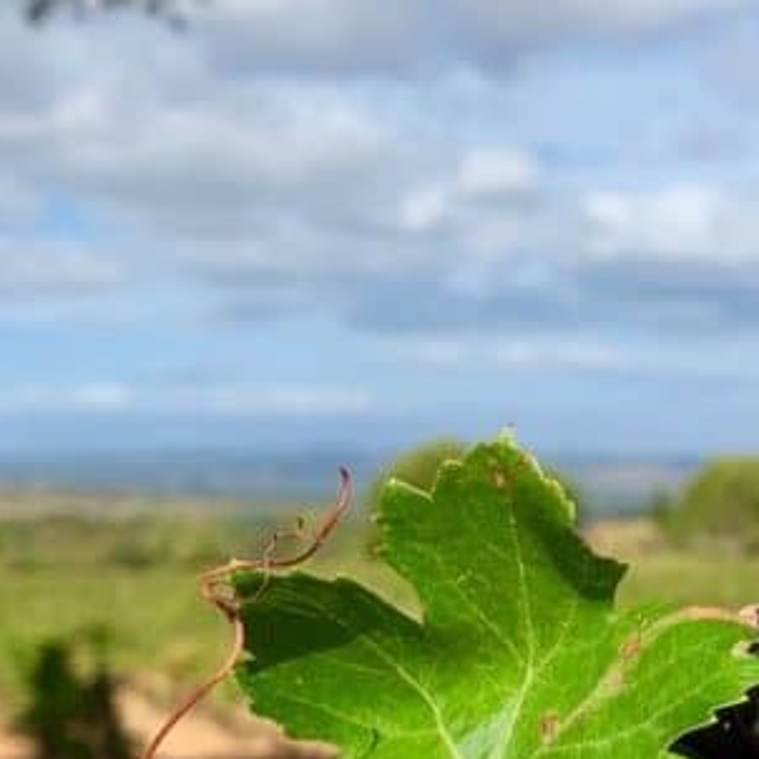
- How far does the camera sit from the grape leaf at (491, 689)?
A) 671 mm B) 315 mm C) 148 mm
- B) 315 mm
